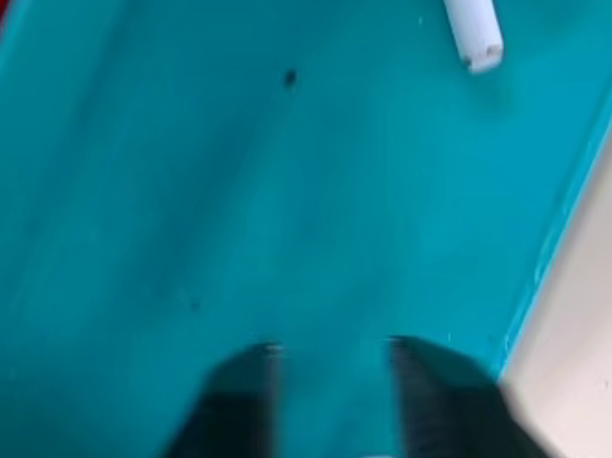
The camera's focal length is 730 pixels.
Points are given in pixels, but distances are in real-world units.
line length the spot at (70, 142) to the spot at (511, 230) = 77 millimetres
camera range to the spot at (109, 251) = 113 millimetres
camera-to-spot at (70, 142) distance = 108 millimetres
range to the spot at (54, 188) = 109 millimetres
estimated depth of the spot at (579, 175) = 135 millimetres
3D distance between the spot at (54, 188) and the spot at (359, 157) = 50 millimetres
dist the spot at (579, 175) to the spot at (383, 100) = 40 millimetres
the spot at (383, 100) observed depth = 127 millimetres
